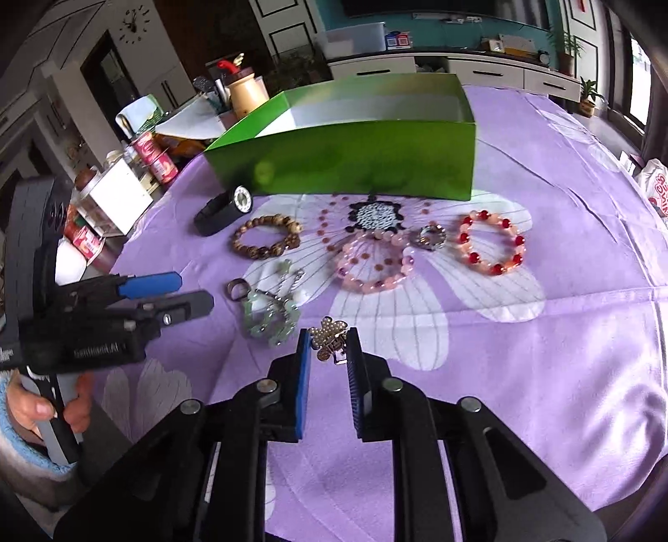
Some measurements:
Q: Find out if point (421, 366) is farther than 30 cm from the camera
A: nope
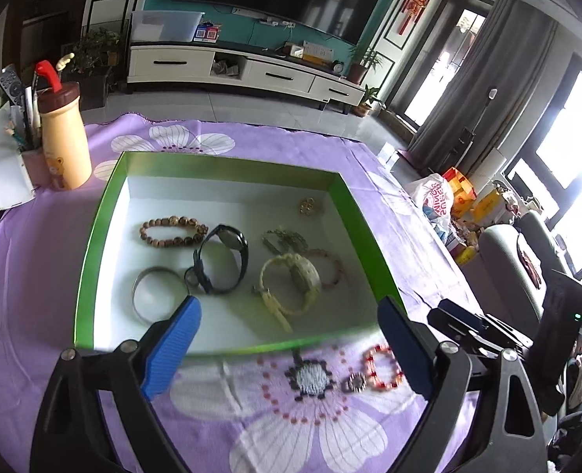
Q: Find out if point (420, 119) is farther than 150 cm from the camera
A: yep
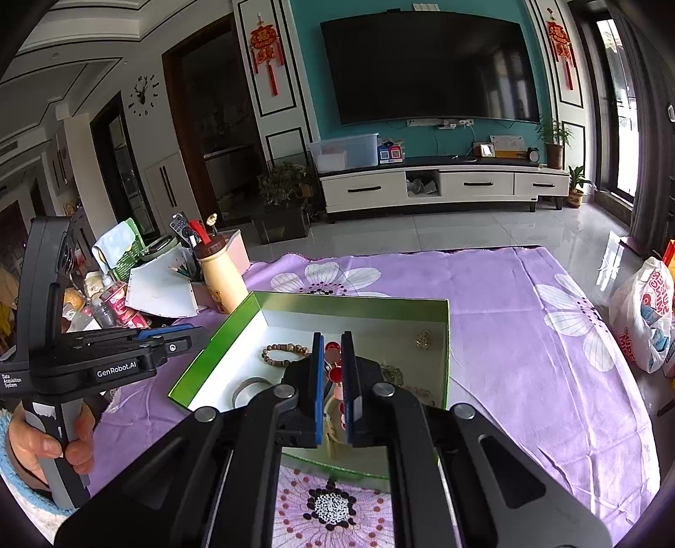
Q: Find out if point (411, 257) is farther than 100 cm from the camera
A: nope
